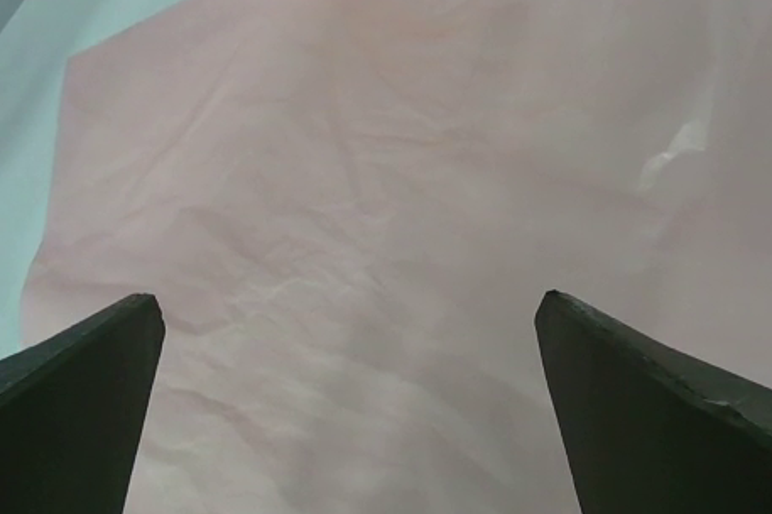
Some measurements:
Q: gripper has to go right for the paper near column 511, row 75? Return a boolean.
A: true
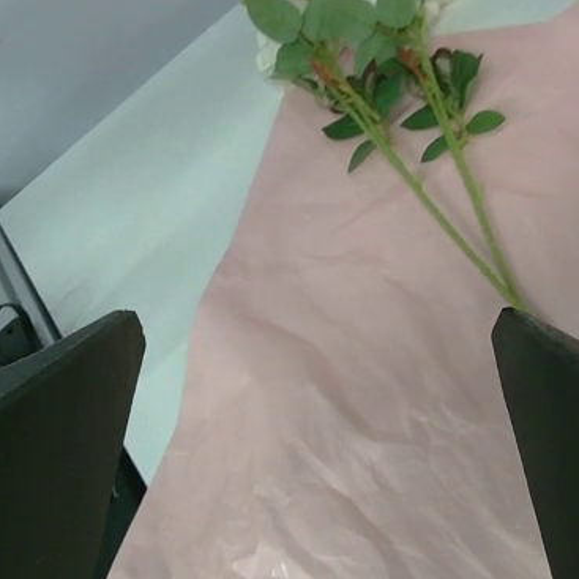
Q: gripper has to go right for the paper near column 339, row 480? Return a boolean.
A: true
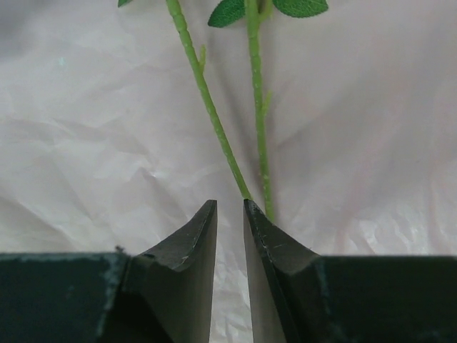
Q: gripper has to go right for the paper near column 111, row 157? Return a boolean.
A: false
